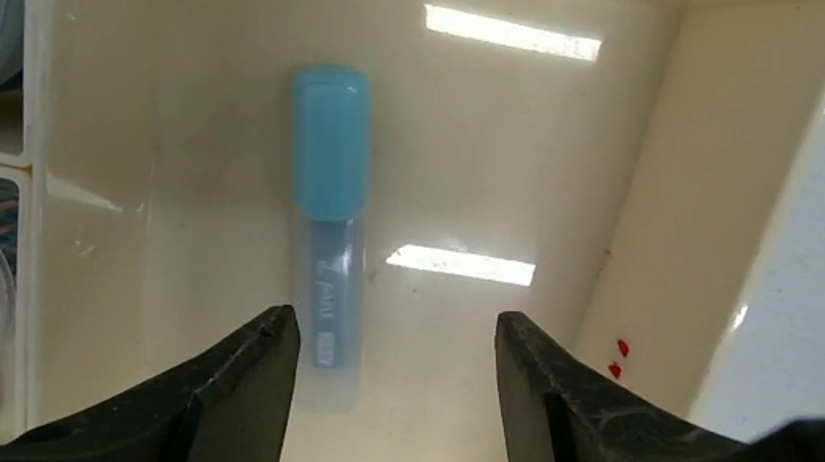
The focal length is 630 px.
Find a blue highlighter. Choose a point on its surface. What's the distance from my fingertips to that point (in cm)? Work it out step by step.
Where the fingertips would meet: at (394, 324), depth ≈ 14.9 cm
Blue highlighter: at (328, 92), depth ≈ 18.2 cm
Forward = object depth - fingertip depth = 18.2 - 14.9 = 3.3 cm
Right of the fingertips ≈ -2.1 cm
Down from the fingertips ≈ -6.4 cm
Distance = √(forward² + right² + down²) = √(3.3² + (-2.1)² + (-6.4)²) = 7.5 cm
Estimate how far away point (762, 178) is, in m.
0.147
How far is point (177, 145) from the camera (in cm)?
20.1
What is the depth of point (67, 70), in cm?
13.6
